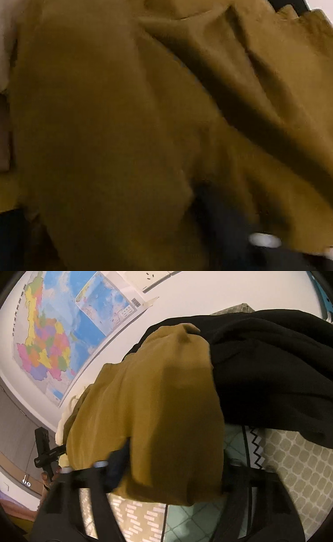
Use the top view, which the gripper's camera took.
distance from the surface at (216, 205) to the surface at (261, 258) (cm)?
2.7cm

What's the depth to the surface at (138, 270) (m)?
0.079m

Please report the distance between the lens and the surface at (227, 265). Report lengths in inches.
2.9in

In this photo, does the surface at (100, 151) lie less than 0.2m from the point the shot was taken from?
yes

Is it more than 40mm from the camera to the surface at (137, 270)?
yes

